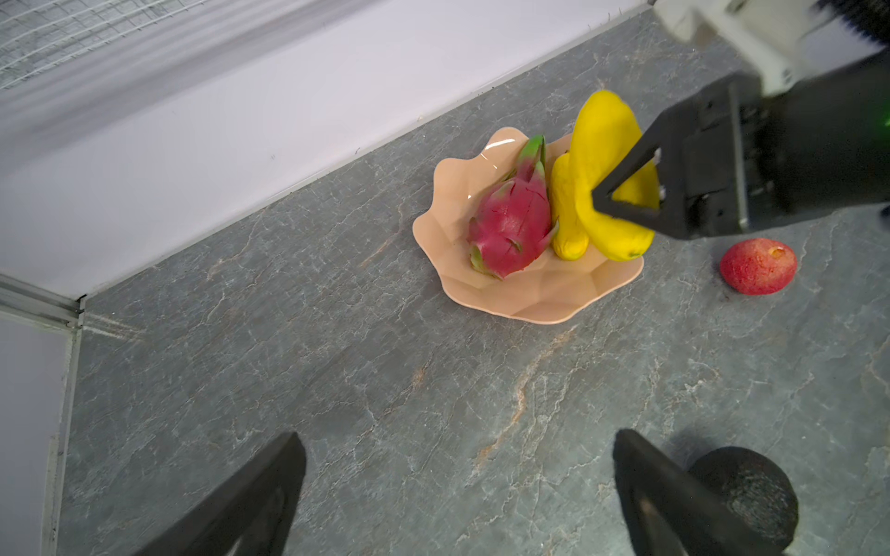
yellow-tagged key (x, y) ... not visible
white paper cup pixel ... no white paper cup visible
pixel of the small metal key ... small metal key not visible
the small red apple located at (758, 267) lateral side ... right
